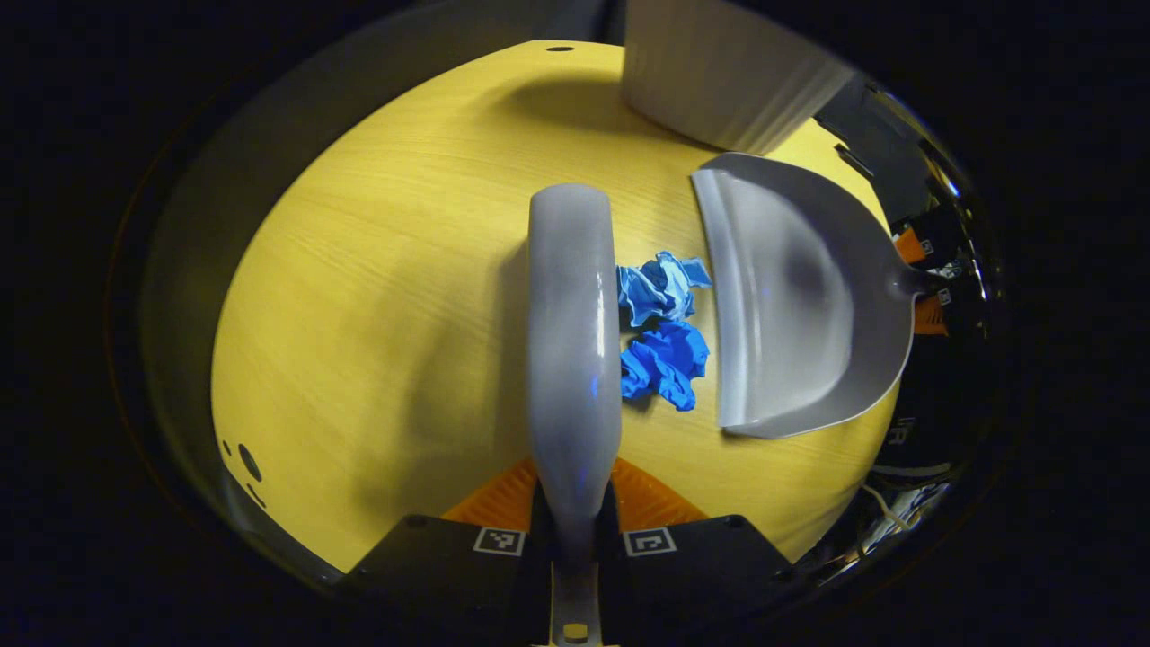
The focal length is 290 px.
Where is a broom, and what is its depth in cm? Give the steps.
Location: (572, 341)
Edges: (527, 415), (621, 415)
Size in the image = 621 − 527 = 94 px
Real size ≈ 3.5 cm
Distance from the camera = focal length × real size ÷ size in the image = 290 × 3.5 ÷ 94 = 10.8 cm
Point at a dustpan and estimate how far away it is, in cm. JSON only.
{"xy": [800, 297], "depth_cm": 16.9}
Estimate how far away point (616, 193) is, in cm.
17.3
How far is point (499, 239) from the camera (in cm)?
16.1
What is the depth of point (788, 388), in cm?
15.8
